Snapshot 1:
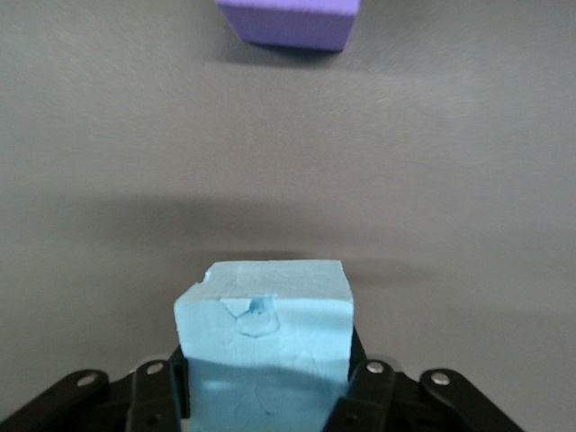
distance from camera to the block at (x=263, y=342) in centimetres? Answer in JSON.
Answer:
{"result_cm": 12.2}
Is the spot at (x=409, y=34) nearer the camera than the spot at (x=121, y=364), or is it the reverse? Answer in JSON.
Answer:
{"result": "spot at (x=409, y=34)"}
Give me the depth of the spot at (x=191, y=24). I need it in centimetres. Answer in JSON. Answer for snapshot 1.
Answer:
{"result_cm": 20.5}
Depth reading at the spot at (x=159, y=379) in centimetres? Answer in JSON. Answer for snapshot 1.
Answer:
{"result_cm": 11.0}
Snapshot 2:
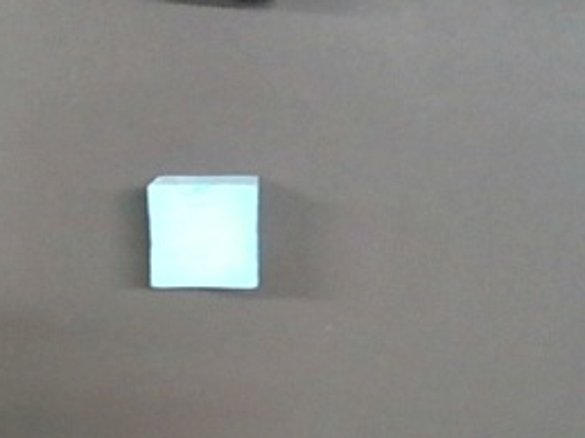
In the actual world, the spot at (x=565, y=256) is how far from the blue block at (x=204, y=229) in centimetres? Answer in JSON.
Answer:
{"result_cm": 22.7}
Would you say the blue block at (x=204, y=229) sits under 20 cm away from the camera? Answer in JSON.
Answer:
{"result": false}
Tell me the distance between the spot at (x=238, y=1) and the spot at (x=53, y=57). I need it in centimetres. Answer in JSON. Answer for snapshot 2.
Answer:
{"result_cm": 11.9}
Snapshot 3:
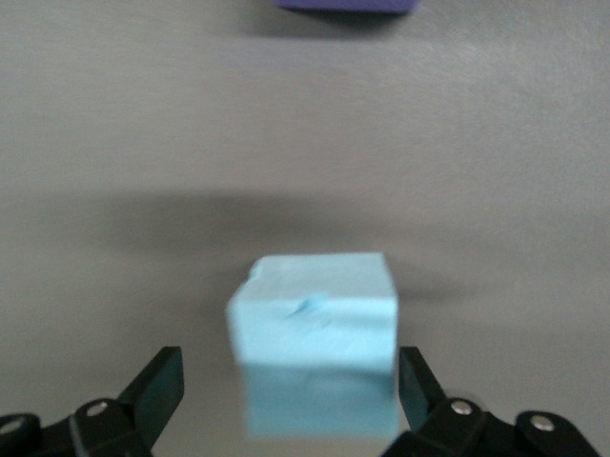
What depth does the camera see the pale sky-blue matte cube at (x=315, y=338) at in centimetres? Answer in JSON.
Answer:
{"result_cm": 13.6}
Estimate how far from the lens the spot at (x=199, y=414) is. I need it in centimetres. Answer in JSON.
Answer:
{"result_cm": 21.8}
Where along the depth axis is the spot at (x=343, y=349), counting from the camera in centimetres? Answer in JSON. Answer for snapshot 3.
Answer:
{"result_cm": 13.7}
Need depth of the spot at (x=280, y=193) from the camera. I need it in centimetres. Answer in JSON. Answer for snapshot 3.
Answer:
{"result_cm": 18.5}
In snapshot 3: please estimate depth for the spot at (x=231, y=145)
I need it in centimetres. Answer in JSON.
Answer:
{"result_cm": 18.1}
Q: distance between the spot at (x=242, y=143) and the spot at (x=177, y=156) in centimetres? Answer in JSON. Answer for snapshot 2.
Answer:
{"result_cm": 4.1}
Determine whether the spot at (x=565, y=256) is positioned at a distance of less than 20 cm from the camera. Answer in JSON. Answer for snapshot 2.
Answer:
{"result": false}
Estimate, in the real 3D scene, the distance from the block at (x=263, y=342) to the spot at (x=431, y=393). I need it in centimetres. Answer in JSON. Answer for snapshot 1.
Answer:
{"result_cm": 5.6}
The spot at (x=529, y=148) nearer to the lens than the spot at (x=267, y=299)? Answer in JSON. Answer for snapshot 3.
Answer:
{"result": false}
